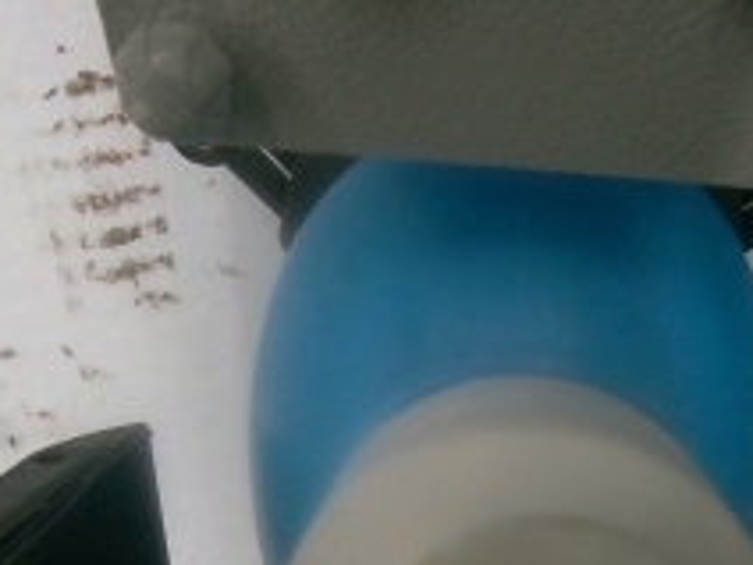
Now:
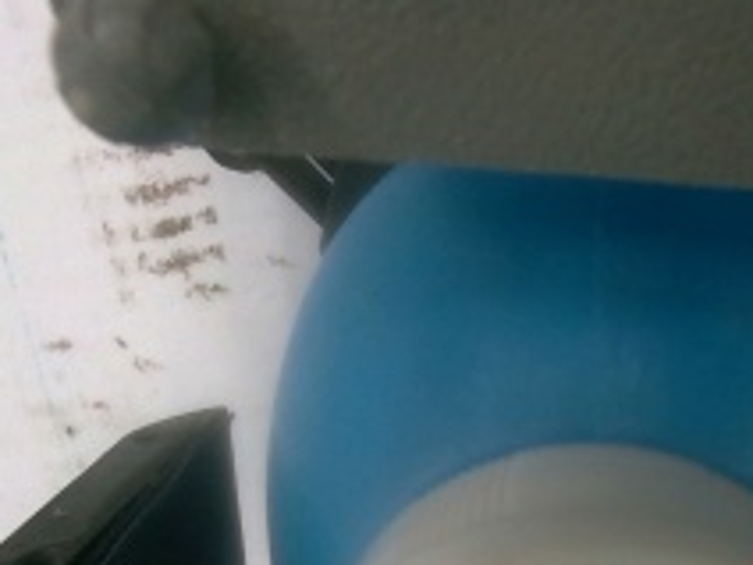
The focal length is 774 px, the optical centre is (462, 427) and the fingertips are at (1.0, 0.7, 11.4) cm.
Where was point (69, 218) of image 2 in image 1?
[15, 226]
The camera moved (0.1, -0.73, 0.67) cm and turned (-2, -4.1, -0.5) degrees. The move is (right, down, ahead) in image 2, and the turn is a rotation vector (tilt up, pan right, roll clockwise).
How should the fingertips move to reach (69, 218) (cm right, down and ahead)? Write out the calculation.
Same point in image 1: (15, 226)
Lens distortion: small
Corrected for the turn = (15, 226) rotated by (2, 4.1, 0.5) degrees = (84, 201)
Shift in y = 201 - 218 = -17 px
Pixels from centre = 201 - 427 = -226 px
Depth = (focal length × move down - pixels from centre × move ahead) / shift = (774 × (-0.73) - (-226) × 0.67) / (-17) = (-565.02 - (-151.42)) / (-17) = -413.6 / (-17) = 24.3 cm
Right of the camera ≈ -12.4 cm
Down from the camera ≈ -6.7 cm
Offset = (right, down, depth) - fingertips = (-12.4, -6.7, 24.3) - (1.0, 0.7, 11.4) = (-13.4, -7.4, 12.9) cm
If I closed now, would that point be between the fingertips? no
